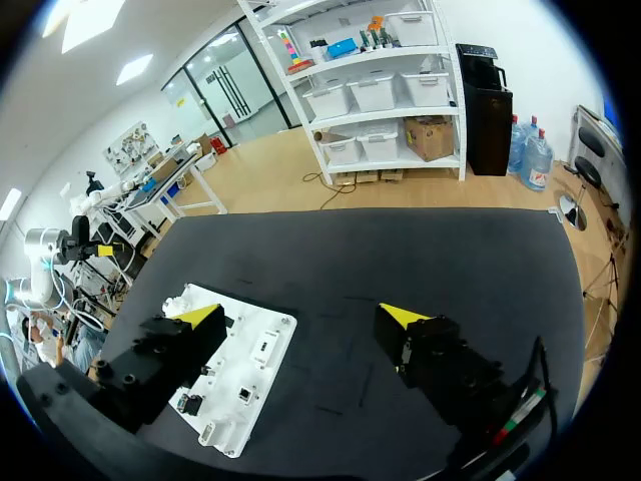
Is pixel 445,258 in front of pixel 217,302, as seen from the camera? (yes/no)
yes

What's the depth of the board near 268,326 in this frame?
approx. 29.4cm

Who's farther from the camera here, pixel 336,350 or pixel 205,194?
pixel 205,194

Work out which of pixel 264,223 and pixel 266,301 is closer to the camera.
pixel 266,301

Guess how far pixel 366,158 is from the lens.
approx. 150.4cm

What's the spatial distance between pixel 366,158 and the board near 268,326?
approx. 148.9cm

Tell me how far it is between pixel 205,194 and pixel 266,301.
approx. 256.7cm

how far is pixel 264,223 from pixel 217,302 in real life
approx. 20.6cm

